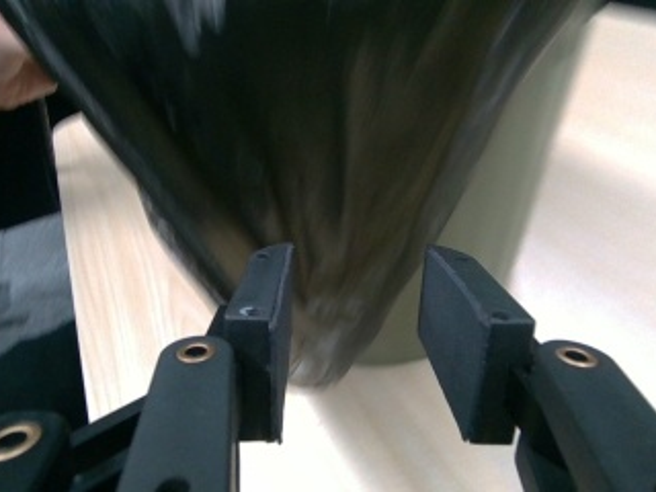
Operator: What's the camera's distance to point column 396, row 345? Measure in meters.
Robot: about 0.224 m
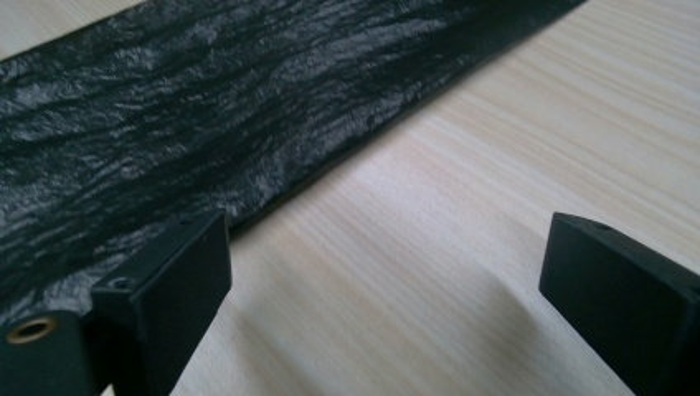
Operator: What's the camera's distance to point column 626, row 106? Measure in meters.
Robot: about 0.145 m
